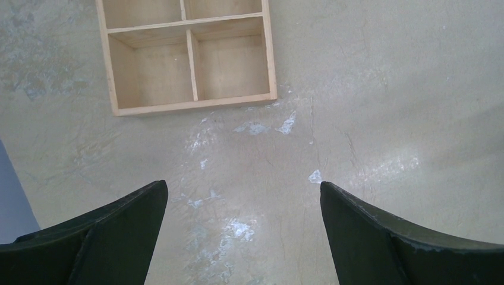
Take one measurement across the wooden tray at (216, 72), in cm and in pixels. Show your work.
Physical size ≈ 15.9 cm
Edge pixels: (104, 59), (272, 43)
Apparent size = √((272 - 104)² + (59 - 43)²) = 169 px
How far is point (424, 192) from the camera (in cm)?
30.8
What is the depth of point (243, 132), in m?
0.302
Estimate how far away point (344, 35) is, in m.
0.291
